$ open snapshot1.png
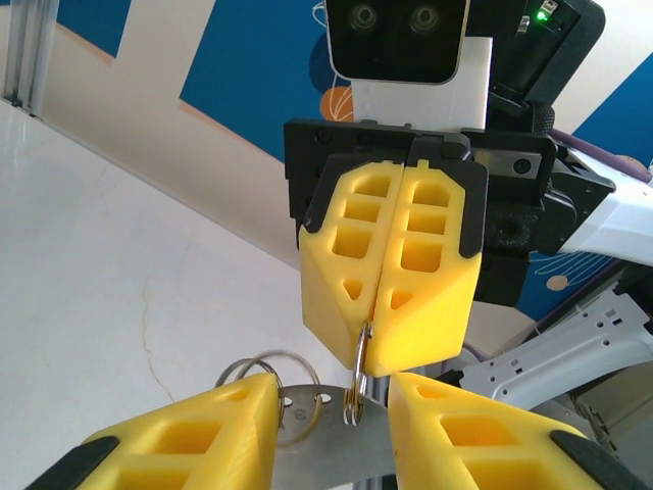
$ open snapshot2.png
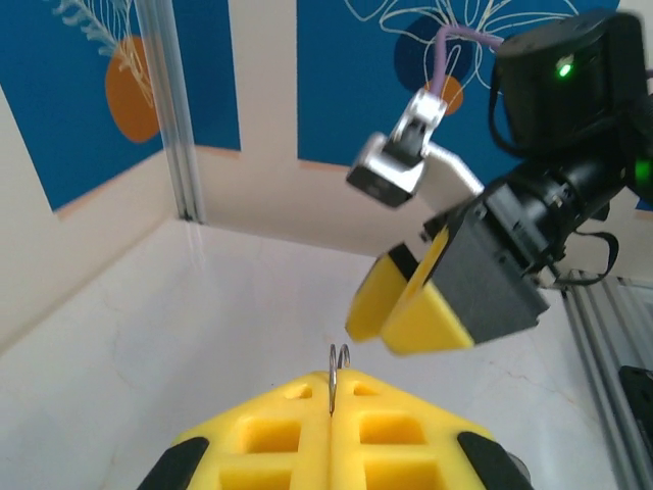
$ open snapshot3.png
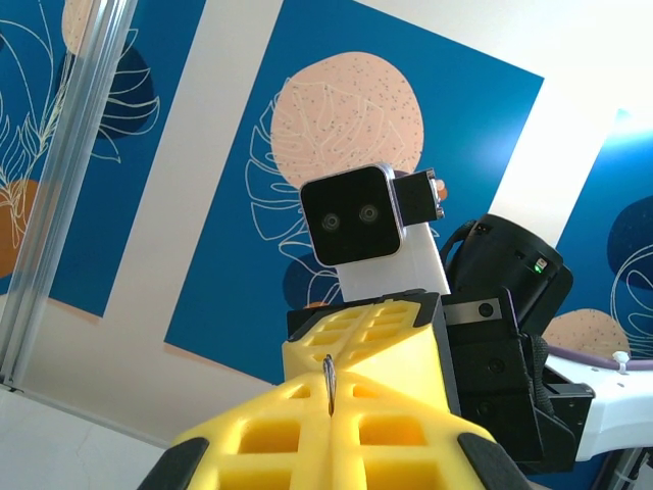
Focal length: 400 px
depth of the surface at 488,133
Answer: 62.1 centimeters.
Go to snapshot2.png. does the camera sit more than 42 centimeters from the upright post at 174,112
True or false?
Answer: True.
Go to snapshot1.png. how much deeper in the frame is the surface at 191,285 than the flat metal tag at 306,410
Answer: 45.5 centimeters.
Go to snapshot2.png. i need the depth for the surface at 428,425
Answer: 6.7 centimeters.
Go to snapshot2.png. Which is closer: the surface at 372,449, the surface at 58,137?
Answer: The surface at 372,449.
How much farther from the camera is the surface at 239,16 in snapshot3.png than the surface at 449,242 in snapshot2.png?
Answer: 42.6 centimeters.
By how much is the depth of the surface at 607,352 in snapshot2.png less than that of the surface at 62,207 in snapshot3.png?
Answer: 11.8 centimeters.
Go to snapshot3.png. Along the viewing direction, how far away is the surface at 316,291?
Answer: 65.7 centimeters.
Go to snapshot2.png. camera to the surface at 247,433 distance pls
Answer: 7.0 centimeters.
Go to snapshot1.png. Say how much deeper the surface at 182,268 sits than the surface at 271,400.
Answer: 48.2 centimeters.
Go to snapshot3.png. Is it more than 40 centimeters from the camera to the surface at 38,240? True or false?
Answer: True.
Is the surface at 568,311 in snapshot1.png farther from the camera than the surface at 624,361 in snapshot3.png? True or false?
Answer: True.
